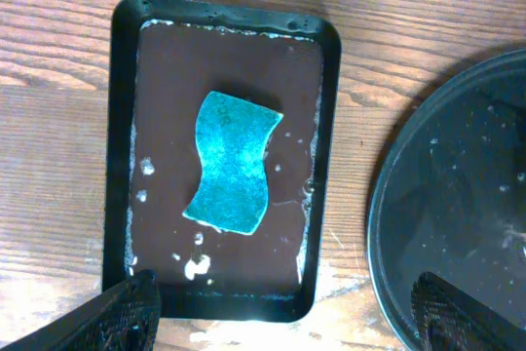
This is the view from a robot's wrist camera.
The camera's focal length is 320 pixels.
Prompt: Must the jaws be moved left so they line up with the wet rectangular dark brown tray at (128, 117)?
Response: yes

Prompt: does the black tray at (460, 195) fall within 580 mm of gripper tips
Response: yes

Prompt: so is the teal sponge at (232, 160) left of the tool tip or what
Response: yes

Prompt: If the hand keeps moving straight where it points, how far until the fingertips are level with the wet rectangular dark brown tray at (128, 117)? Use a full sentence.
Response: The forward offset of the wet rectangular dark brown tray at (128, 117) from the gripper's fingertips along the gripper's pointing direction is 209 mm.

